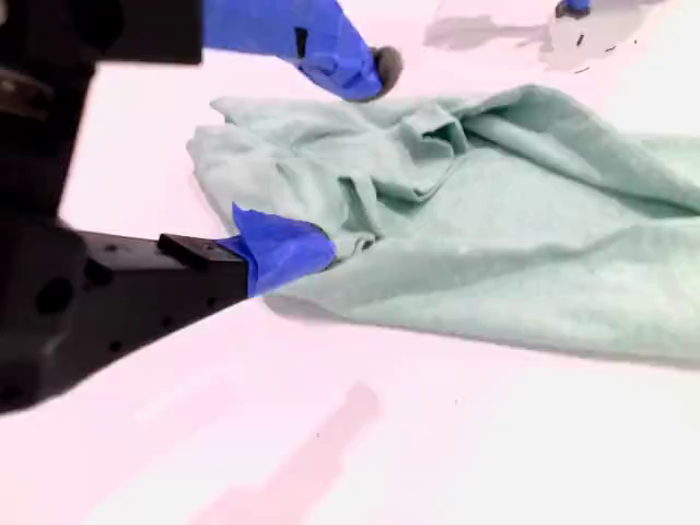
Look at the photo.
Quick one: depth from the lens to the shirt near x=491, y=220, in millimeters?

211 millimeters.

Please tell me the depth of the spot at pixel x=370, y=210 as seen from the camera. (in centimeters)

21.3 centimeters.

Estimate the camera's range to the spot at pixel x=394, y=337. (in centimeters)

19.3 centimeters.

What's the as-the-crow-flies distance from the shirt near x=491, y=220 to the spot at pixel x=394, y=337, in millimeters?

73 millimeters.

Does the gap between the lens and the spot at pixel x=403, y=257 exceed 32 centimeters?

No.

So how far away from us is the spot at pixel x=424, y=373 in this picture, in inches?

7.1 inches.

